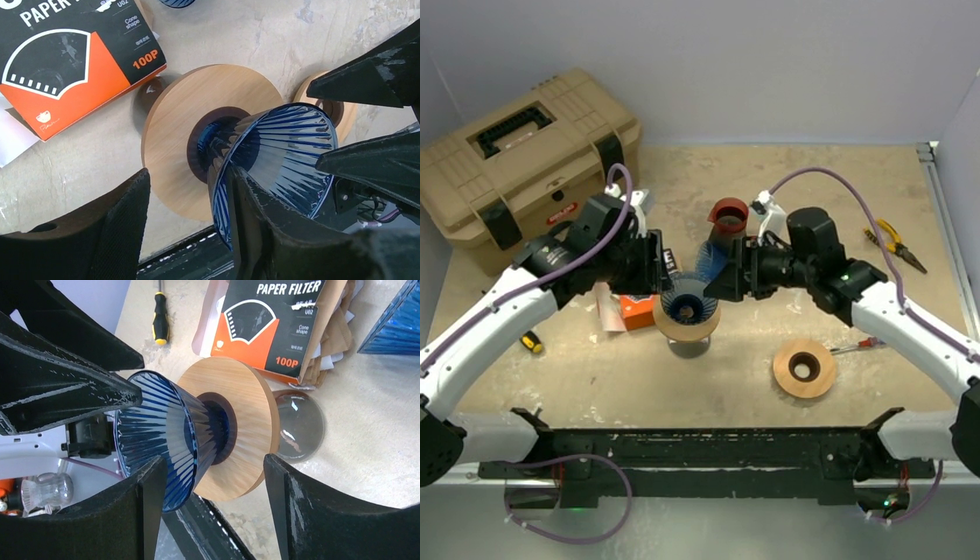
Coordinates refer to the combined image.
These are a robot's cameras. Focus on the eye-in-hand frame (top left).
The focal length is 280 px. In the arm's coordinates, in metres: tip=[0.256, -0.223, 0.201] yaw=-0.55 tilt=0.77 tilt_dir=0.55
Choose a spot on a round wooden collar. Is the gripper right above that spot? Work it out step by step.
Round wooden collar: at (175, 122)
Where the gripper would land: (167, 148)
Gap right in the picture: about 0.005 m
Gap up in the picture: about 0.018 m
Picture right, in the arm's axes = (cos(yaw), sin(yaw)) = (cos(-0.55), sin(-0.55)) = (0.853, -0.523)
Picture up, in the arm's axes = (-sin(yaw), cos(yaw)) = (0.523, 0.853)
Move = gap right * picture right + gap up * picture up = 0.005 * (0.853, -0.523) + 0.018 * (0.523, 0.853) = (0.014, 0.013) m
Goal = tip + move = (0.256, -0.223) + (0.014, 0.013) = (0.270, -0.210) m
Length of the move = sqrt(0.014^2 + 0.013^2) = 0.019 m
Lined up (within 0.02 m)? 0.019 < 0.02, so yes
